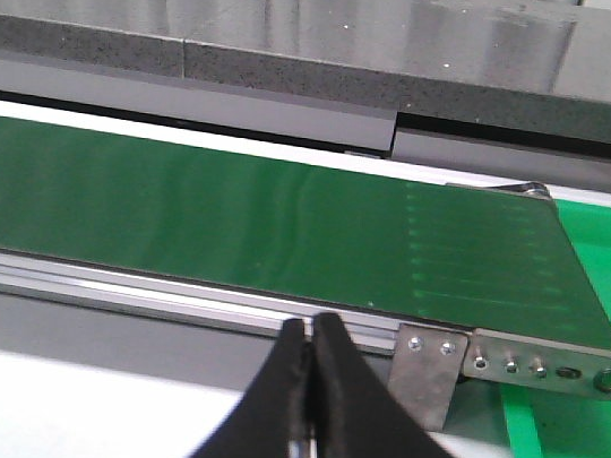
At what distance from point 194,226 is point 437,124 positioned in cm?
33.2

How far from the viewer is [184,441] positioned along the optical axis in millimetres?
288

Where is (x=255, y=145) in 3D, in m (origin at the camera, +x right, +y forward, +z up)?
(-0.052, 0.576, 0.087)

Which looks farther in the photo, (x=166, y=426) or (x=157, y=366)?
(x=157, y=366)

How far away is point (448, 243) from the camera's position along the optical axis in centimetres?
33.4

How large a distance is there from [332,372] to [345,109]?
493mm

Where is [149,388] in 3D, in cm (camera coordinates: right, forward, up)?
(-8.5, 31.2, -8.7)

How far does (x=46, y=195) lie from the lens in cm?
33.2

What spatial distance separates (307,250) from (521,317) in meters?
0.12

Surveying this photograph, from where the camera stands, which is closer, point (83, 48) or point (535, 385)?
point (535, 385)

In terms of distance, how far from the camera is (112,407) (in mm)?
300

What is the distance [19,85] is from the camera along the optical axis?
0.59 meters

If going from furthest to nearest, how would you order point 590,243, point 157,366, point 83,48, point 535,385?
point 83,48 > point 590,243 > point 157,366 > point 535,385

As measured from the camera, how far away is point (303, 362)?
9.3cm

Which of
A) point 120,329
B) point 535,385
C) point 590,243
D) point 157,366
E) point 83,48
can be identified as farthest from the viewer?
point 83,48

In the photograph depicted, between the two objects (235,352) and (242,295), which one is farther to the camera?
(235,352)

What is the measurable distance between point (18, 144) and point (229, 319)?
0.687 feet

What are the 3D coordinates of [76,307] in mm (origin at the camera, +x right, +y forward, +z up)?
(-145, 357, -49)

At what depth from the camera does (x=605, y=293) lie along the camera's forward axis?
1.398ft

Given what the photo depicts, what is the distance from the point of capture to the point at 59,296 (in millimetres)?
300

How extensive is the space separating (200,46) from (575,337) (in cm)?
41.7

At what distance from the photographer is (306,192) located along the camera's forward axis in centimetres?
36.7

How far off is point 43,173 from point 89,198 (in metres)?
0.04
